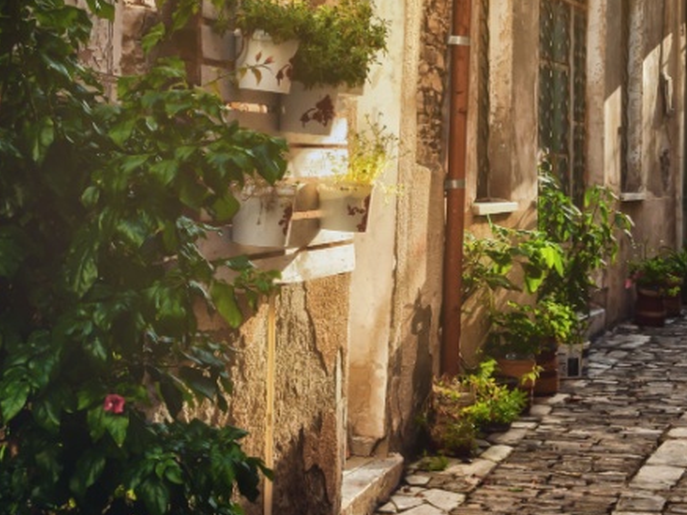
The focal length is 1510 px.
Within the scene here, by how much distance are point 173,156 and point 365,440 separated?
4.17 meters

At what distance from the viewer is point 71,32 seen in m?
3.79

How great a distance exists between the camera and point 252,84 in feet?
16.9

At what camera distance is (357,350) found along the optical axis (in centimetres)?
780

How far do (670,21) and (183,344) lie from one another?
11746mm

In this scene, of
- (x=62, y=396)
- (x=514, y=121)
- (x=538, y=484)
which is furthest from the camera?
(x=514, y=121)

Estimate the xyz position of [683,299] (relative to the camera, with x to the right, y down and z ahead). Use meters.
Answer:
(3.30, 0.41, 14.52)

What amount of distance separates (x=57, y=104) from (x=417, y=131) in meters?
4.51

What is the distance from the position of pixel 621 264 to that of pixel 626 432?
470 centimetres

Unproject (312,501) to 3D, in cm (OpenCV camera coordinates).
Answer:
(-13, 102, 633)

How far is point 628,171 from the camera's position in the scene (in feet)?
46.4

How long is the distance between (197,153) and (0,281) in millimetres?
564

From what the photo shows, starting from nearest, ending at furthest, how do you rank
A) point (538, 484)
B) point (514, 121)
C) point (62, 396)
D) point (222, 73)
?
1. point (62, 396)
2. point (222, 73)
3. point (538, 484)
4. point (514, 121)

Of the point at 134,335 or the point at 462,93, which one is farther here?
the point at 462,93

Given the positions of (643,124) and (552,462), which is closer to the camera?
(552,462)

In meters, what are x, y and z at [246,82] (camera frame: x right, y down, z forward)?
(-0.33, -0.59, 5.13)

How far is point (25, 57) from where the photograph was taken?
367 cm

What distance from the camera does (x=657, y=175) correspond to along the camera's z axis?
14626 mm

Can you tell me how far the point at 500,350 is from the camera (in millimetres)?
9581

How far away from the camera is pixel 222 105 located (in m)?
4.06

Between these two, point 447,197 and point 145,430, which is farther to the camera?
point 447,197

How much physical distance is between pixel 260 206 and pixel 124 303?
170 cm

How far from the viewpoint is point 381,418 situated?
25.5ft
